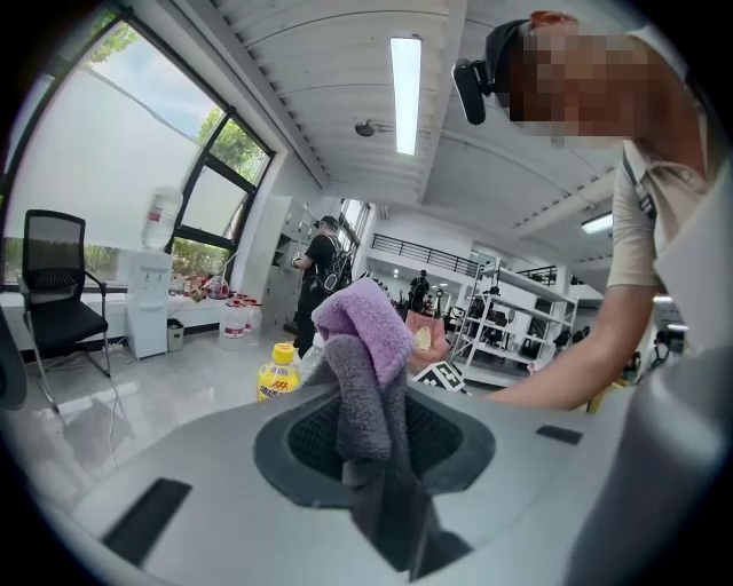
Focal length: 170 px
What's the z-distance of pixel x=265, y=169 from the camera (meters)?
2.022
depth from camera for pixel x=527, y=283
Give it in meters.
2.237
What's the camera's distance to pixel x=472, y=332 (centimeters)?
289.9
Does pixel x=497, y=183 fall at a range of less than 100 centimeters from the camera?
no
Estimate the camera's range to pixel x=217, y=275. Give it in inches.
73.2
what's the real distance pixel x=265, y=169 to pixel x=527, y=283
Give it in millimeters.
4499
